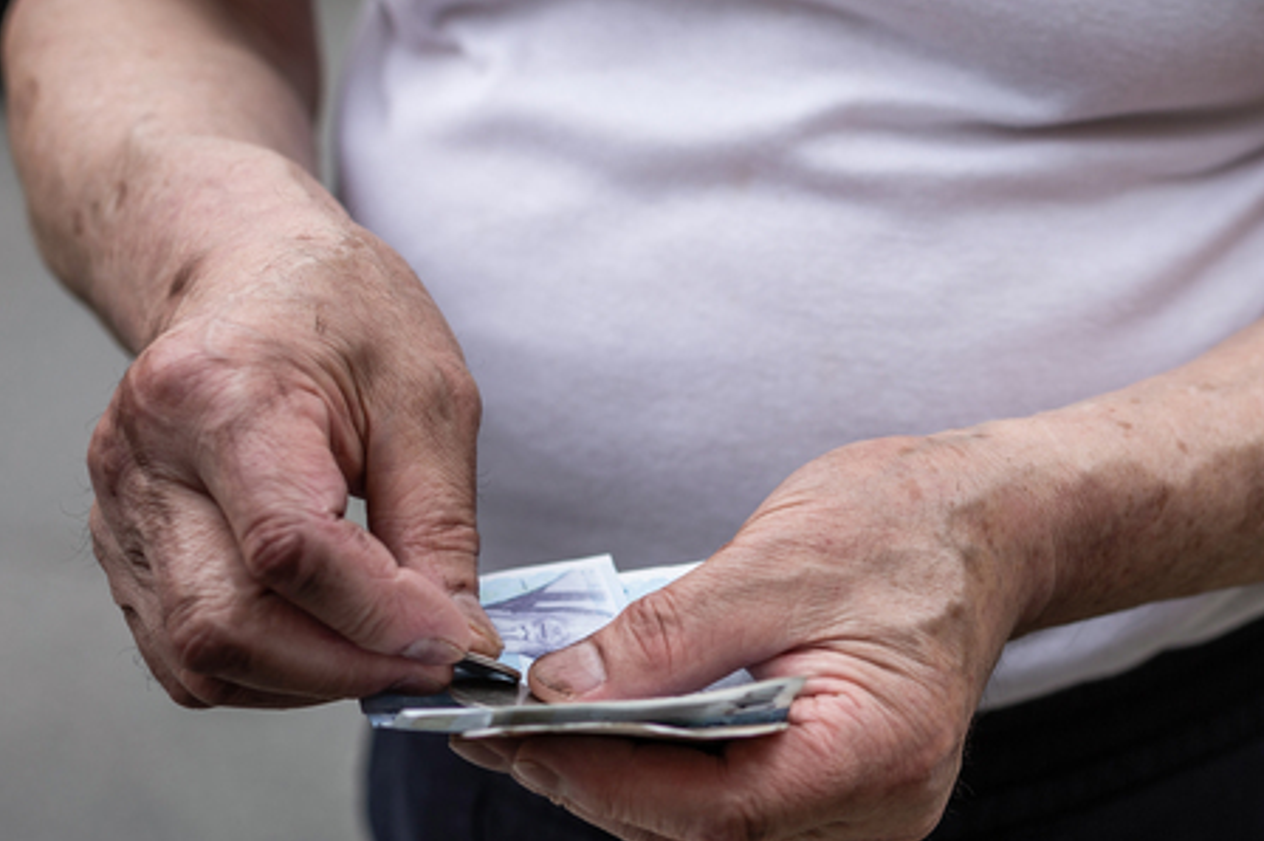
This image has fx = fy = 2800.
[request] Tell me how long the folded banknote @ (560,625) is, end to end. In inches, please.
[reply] It comes to about 4.7 in.
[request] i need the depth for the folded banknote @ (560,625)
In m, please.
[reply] Roughly 0.821 m.
